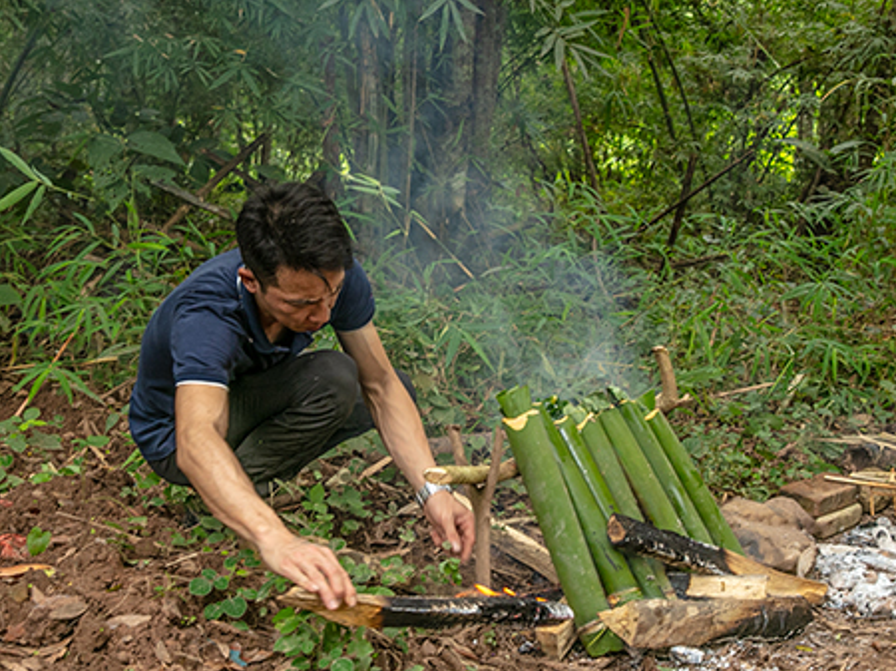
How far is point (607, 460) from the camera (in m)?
2.852
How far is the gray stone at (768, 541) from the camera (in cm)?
321.5
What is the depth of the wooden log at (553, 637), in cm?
250.0
